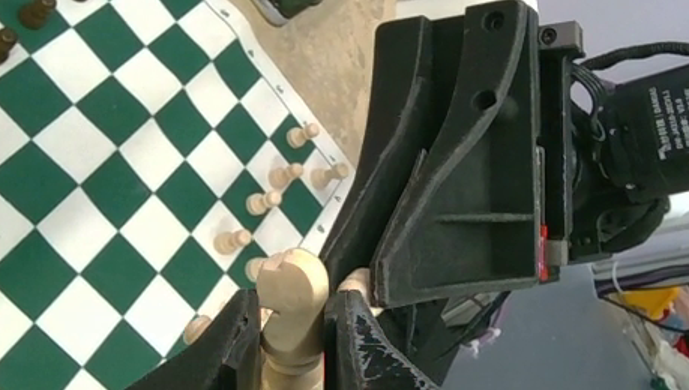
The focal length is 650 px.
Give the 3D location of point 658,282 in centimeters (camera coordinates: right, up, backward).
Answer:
(39.8, -11.2, -81.9)

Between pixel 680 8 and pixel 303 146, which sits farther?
pixel 680 8

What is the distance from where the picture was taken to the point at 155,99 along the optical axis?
43.5cm

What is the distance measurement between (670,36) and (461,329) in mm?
397

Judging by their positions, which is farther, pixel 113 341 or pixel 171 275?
pixel 171 275

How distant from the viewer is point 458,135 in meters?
0.203

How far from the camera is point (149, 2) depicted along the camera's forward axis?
1.482 ft

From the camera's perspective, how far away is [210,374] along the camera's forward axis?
94mm

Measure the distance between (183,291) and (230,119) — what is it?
136 millimetres

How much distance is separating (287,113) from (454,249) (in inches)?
13.60

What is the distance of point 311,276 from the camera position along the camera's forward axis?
13.6 centimetres

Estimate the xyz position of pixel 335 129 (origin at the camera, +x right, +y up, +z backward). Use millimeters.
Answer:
(-8, 57, -567)

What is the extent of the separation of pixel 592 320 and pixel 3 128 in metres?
0.723

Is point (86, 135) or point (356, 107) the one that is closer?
point (86, 135)

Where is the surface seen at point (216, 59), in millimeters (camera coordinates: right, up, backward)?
(-96, 102, -482)

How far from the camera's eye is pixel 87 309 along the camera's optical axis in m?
0.367

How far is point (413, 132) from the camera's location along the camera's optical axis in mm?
225

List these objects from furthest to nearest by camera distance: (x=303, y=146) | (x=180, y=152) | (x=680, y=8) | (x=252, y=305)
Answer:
(x=680, y=8), (x=303, y=146), (x=180, y=152), (x=252, y=305)

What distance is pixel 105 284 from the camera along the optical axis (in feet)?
1.243

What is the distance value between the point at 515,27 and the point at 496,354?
492 millimetres

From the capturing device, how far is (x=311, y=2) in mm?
518

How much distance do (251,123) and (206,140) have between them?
0.047 m

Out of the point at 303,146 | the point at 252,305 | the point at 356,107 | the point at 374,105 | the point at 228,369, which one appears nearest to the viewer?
the point at 228,369
